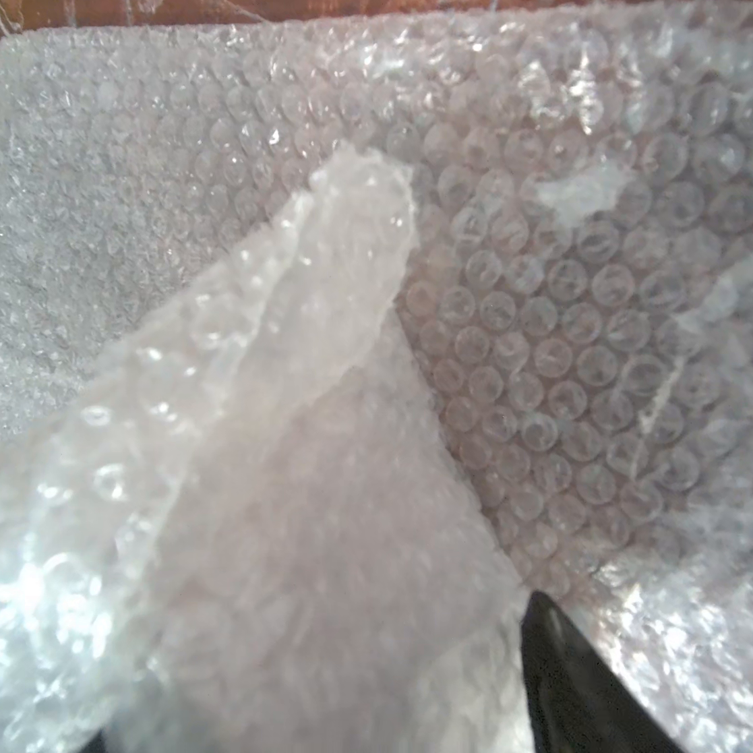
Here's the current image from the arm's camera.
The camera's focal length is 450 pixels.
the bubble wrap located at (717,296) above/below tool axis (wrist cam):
Up 2.0 in.
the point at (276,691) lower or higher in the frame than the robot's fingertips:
Lower.
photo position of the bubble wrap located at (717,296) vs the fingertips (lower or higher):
Higher.
